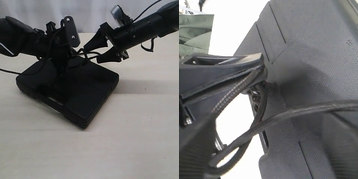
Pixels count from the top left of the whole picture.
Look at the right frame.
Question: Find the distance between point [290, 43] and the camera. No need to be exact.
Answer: Approx. 0.22 m.

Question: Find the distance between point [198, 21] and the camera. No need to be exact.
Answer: Approx. 0.89 m.

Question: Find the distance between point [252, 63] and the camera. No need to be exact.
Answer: Approx. 0.16 m.

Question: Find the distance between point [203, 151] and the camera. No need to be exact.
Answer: Approx. 0.10 m.

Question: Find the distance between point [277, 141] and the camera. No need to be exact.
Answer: Approx. 0.24 m.

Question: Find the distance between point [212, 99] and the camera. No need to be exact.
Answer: Approx. 0.17 m.

